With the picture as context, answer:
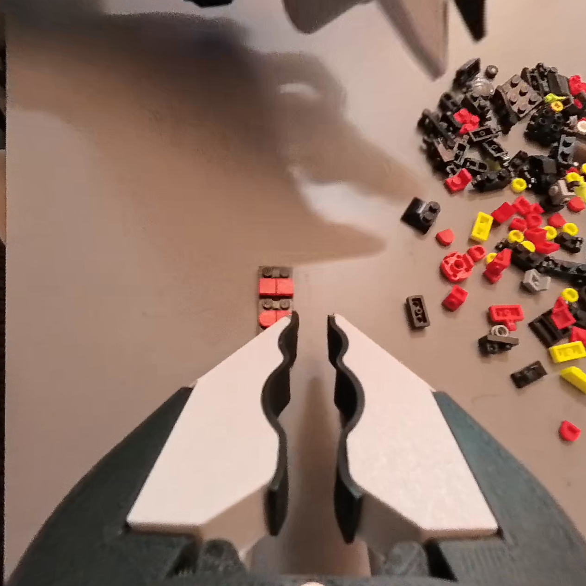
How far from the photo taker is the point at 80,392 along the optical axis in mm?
157

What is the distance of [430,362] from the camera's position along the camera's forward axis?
0.17 m

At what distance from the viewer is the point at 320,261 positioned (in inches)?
7.54

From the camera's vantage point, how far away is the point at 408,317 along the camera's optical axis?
0.18 metres

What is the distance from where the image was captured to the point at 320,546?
0.14 metres

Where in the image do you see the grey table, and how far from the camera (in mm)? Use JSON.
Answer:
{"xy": [159, 194], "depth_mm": 201}

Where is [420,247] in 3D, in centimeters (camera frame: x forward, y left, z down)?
(19.9, -6.8, -2.2)

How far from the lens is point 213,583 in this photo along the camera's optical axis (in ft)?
0.15

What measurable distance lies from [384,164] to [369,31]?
103 millimetres

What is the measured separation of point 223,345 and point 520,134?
0.22 metres

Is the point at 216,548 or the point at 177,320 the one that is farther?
the point at 177,320

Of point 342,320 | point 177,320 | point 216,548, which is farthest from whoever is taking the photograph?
point 177,320

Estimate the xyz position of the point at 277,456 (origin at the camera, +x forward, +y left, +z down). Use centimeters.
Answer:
(7.2, 0.3, 3.4)

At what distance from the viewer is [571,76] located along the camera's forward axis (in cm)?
25.8

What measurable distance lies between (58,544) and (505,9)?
378 mm

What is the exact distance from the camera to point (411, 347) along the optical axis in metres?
0.17

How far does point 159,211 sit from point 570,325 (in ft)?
0.70
